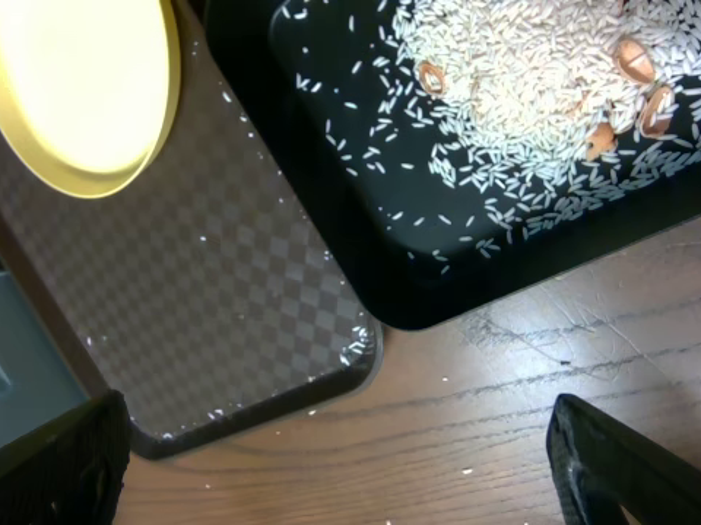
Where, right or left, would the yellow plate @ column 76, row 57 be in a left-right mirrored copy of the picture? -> right
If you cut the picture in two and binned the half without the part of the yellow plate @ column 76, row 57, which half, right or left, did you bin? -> right
